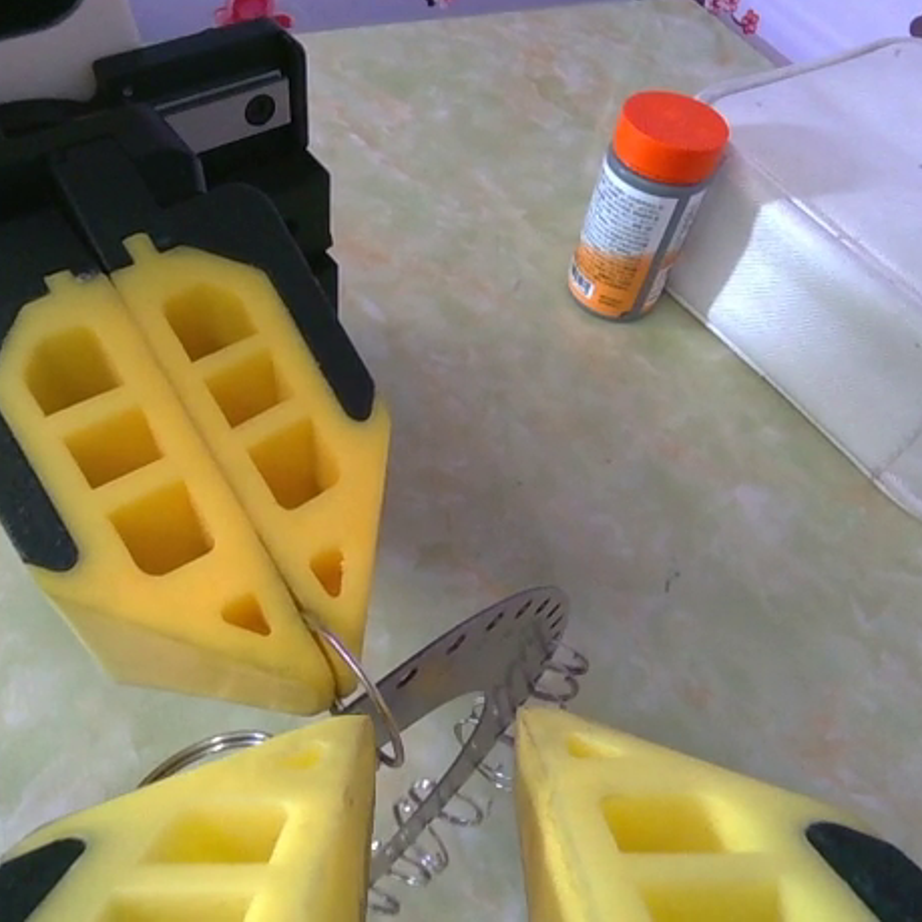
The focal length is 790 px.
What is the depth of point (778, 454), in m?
0.390
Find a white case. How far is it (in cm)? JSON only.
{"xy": [876, 240], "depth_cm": 35.5}
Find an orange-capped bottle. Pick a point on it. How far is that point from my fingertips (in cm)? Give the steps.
Where the fingertips would meet: pixel (444, 747), depth ≈ 9.3 cm
Orange-capped bottle: pixel (667, 149), depth ≈ 35.2 cm
Forward = object depth − fingertip depth = 35.2 − 9.3 = 25.9 cm
Right of the fingertips ≈ 10.6 cm
Down from the fingertips ≈ -16.8 cm
Straight-line distance = √(forward² + right² + down²) = √(25.9² + 10.6² + (-16.8)²) = 32.6 cm
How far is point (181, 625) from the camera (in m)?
0.096
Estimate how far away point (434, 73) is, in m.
0.579
